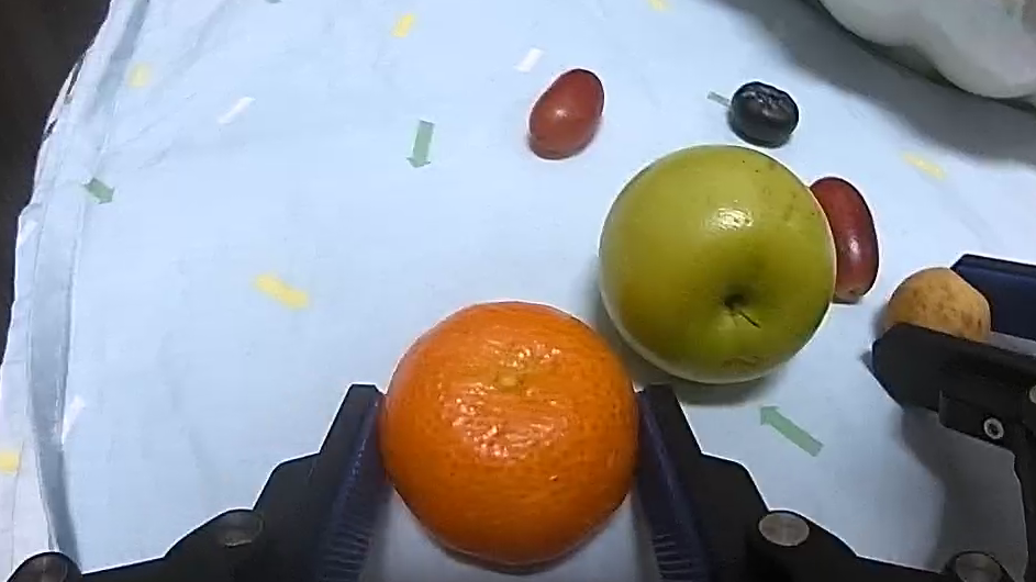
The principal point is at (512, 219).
Where would the blueberry be in the camera's coordinate system (x forward, y right, z up)? Give x, y, z in millimetres. (187, 75, 34)
